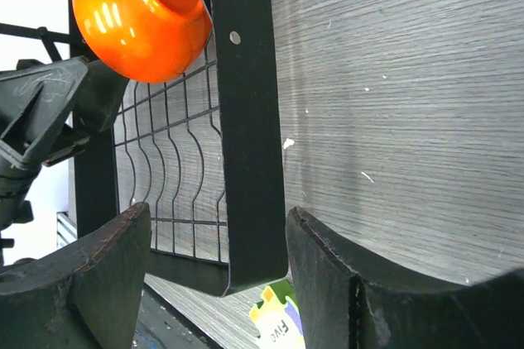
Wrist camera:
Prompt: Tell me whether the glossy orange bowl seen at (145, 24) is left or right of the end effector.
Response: left

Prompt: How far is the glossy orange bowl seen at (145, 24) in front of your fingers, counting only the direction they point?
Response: 15.0 centimetres

